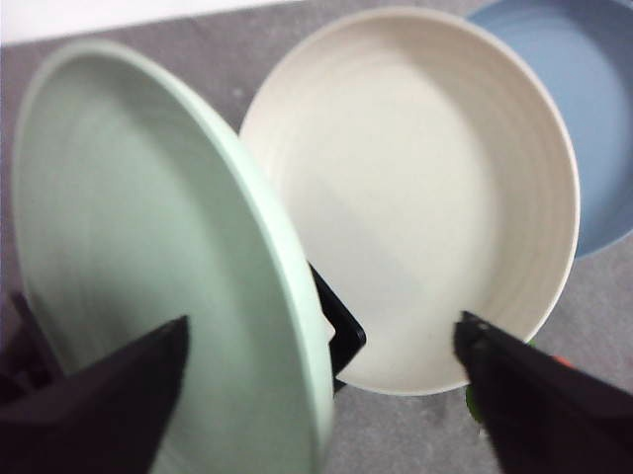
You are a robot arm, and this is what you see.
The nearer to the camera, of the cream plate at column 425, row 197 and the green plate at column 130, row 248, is the green plate.
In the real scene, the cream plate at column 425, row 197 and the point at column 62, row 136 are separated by 6.9 in, point to point.
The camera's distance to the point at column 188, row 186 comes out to 6.5 in.
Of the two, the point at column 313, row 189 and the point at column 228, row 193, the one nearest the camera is the point at column 228, row 193.
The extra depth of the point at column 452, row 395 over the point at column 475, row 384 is 7.5 in.
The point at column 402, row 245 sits 9.8 in from the camera.
